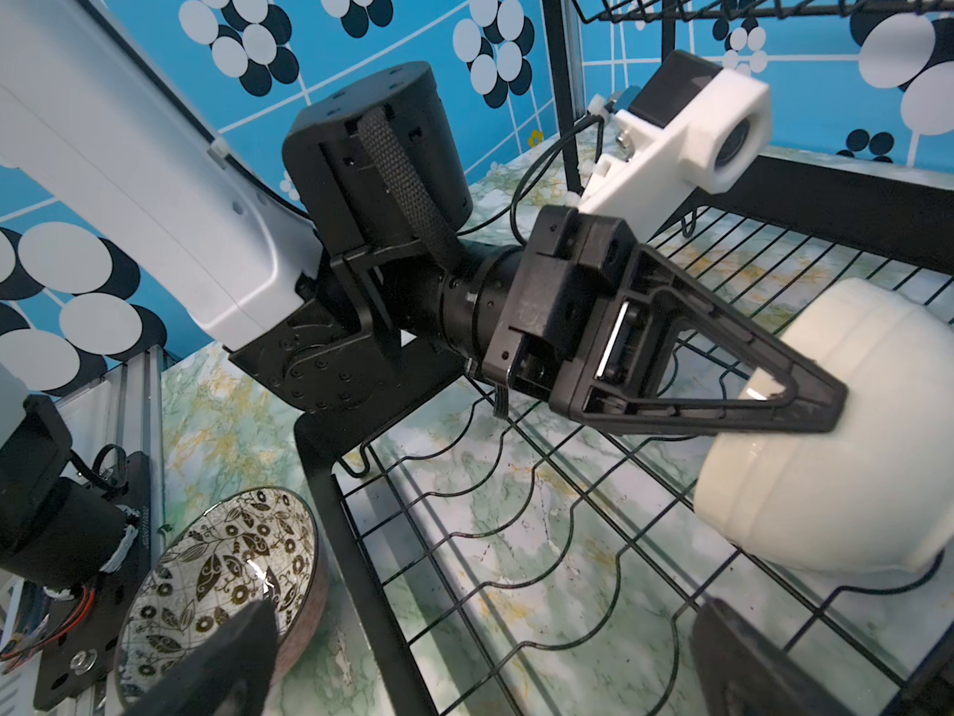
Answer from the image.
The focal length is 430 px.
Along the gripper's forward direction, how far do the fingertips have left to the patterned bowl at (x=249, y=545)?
152 millimeters.
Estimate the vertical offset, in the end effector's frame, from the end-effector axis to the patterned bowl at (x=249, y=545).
Down: 140 millimeters.
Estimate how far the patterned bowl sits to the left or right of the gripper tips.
Left: 155 millimeters.
